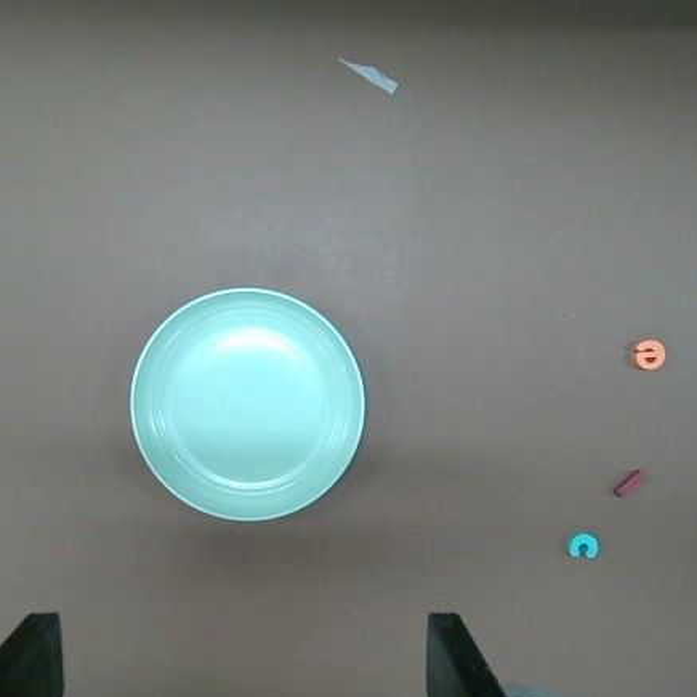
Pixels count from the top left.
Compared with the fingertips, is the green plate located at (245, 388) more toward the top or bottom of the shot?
Top.

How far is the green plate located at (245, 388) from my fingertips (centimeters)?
38 centimeters.

